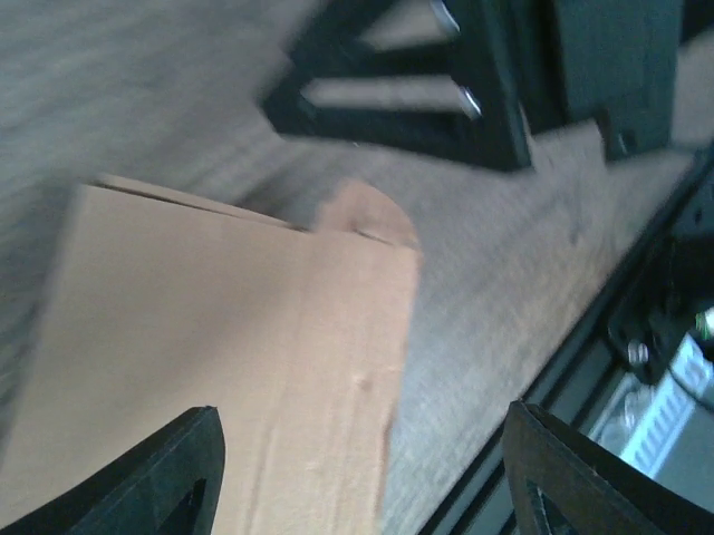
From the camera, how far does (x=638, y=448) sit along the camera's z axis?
329mm

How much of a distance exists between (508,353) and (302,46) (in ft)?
0.804

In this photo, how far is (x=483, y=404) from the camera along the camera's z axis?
287 millimetres

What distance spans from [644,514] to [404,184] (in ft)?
0.809

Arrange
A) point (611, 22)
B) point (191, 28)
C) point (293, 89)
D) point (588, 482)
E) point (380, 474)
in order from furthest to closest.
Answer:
1. point (191, 28)
2. point (380, 474)
3. point (293, 89)
4. point (611, 22)
5. point (588, 482)

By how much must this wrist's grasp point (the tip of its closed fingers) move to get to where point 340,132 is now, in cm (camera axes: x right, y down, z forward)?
(-0.7, -7.7, 3.9)

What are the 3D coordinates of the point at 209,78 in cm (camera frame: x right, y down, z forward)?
(-8.6, -10.8, 24.4)

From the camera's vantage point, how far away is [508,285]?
1.001ft

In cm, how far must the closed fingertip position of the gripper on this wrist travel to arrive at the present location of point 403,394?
17.7

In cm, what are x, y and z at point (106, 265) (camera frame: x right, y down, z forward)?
(-9.7, -0.2, 16.6)

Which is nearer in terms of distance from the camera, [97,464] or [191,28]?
[97,464]

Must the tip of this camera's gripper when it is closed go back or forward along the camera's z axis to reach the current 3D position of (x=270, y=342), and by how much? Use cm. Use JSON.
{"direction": "forward", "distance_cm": 8.3}

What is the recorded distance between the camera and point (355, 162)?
27.2 centimetres

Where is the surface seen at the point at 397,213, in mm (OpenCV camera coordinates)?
(17, -27, 202)

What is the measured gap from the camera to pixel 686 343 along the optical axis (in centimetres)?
36.2

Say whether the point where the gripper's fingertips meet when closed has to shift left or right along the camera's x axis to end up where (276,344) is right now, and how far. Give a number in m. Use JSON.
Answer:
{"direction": "left", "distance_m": 0.035}

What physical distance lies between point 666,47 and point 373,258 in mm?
124

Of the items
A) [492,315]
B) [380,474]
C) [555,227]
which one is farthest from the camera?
[555,227]

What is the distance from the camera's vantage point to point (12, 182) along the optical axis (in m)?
0.204

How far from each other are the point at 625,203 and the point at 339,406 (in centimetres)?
31.2

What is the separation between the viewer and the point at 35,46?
21.4 cm

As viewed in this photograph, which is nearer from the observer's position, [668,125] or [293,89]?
[668,125]

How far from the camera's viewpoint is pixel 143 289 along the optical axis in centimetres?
16.9

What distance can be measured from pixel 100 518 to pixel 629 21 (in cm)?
12.0

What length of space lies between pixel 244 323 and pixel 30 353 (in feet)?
0.356

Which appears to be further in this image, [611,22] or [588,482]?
[611,22]

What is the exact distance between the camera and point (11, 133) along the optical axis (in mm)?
206
